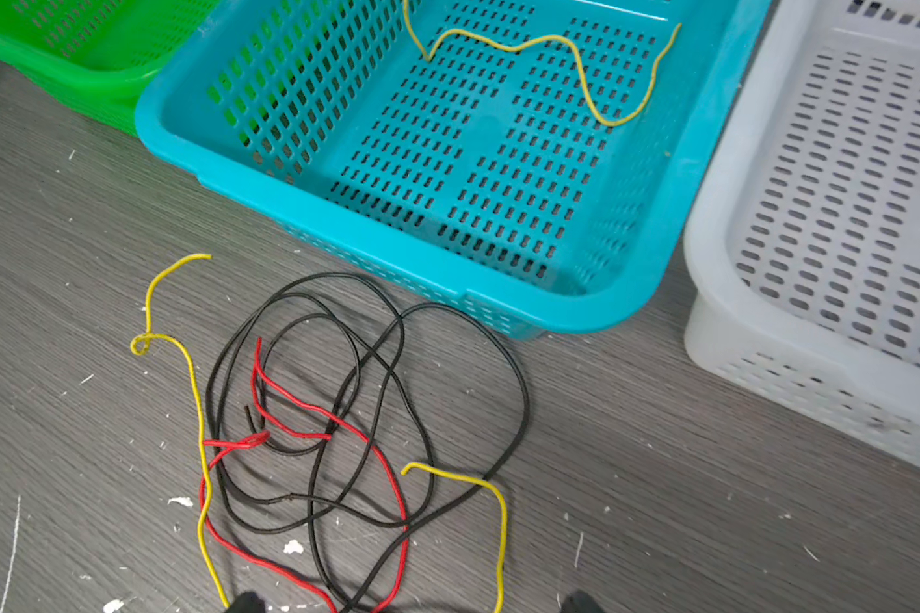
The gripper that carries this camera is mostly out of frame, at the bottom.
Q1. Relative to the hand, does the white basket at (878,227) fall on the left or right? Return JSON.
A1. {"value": "right"}

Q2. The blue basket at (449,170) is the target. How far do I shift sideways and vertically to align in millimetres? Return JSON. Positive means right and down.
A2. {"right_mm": 18, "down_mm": -63}

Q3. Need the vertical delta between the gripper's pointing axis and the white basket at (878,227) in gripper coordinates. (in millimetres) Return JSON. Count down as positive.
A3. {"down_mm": -40}

